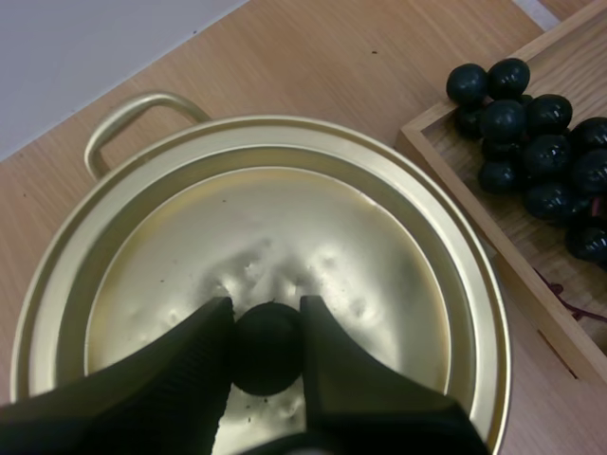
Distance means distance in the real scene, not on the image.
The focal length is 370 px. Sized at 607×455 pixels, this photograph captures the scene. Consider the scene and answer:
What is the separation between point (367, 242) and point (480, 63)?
0.164m

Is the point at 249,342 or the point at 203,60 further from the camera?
the point at 203,60

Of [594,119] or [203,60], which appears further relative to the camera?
[203,60]

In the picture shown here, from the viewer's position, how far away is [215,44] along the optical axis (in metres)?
0.252

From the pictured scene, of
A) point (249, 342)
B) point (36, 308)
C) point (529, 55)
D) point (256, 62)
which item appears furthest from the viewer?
point (256, 62)

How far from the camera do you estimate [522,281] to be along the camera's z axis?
183 mm

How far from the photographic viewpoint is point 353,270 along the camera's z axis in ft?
0.472

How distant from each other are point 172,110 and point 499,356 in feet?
0.762

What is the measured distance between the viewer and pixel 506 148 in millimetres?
183

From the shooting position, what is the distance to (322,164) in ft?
0.494

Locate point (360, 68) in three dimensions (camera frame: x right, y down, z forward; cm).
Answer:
(3.3, -10.3, 23.9)

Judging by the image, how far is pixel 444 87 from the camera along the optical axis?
0.231 meters

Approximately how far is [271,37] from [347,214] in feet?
0.541

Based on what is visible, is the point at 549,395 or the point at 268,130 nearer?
the point at 268,130

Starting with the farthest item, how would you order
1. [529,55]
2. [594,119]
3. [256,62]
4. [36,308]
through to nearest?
[256,62]
[529,55]
[594,119]
[36,308]

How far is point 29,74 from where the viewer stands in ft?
0.845

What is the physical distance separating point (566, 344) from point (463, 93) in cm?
13.7

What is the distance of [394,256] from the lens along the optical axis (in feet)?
0.475

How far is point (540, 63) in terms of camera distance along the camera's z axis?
218 mm

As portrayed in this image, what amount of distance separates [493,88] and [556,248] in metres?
0.092

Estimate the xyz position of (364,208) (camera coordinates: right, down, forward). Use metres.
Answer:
(0.022, -0.007, 0.149)

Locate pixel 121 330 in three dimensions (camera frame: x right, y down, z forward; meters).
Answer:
(-0.074, 0.041, 0.145)

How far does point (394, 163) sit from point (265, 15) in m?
0.173
